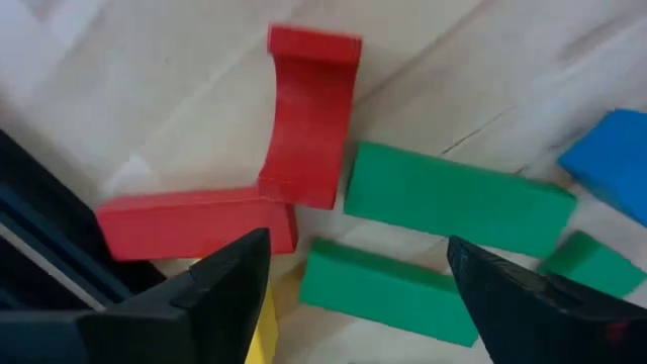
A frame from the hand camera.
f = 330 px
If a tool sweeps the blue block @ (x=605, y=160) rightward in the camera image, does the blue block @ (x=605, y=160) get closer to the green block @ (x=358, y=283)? no
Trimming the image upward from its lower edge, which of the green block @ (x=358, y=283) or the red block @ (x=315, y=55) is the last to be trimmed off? the red block
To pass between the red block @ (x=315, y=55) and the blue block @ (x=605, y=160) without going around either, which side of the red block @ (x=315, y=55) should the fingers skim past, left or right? right
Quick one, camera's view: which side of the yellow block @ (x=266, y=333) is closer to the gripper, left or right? right
